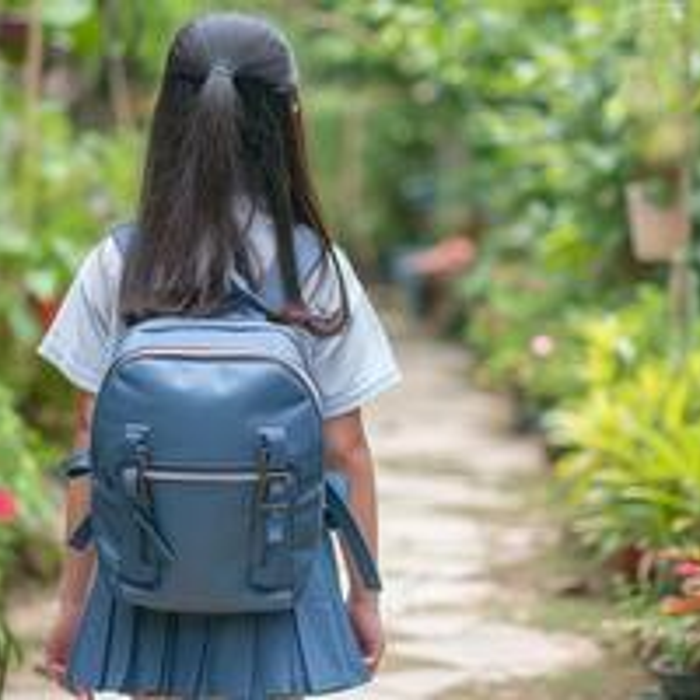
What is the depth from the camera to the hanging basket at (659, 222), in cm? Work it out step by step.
Edges: (644, 183), (644, 262)
True size across the line of sight: about 25.0 cm
Apparent size = 262 - 183 = 79 px
Focal length: about 2070 px
Depth = focal length * true size / apparent size = 2070 * 25.0 / 79 = 655.1 cm
